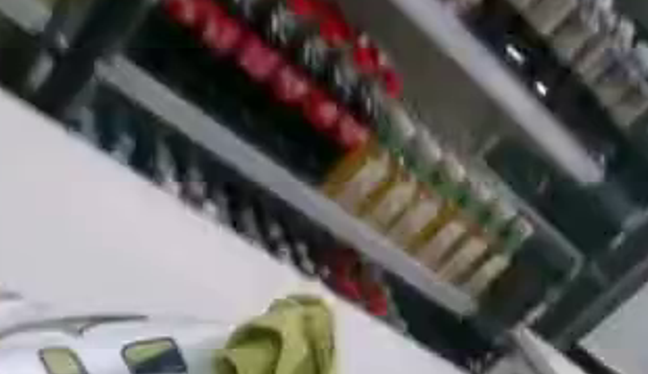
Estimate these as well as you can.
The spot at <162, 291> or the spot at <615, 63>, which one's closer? The spot at <162, 291>
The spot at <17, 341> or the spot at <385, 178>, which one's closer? The spot at <17, 341>
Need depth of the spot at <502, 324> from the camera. Approximately 4.5 feet
